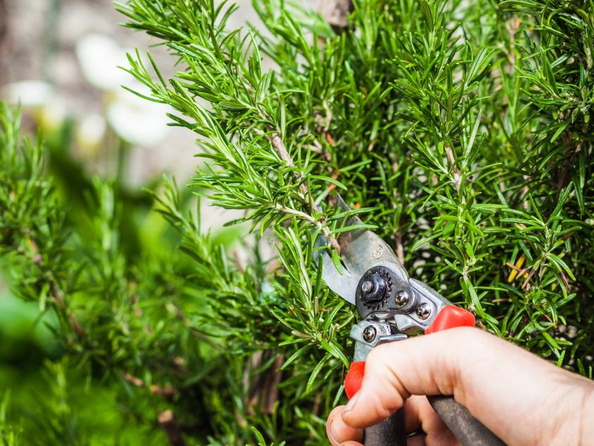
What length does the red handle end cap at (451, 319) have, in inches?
0.9 in.
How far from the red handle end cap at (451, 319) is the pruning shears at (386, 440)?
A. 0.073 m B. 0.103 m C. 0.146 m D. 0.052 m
A.
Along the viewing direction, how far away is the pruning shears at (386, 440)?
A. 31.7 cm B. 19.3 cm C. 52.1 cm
C.
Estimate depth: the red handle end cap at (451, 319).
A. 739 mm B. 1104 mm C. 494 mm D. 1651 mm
C.
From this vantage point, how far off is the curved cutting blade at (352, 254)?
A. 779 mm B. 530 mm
B.
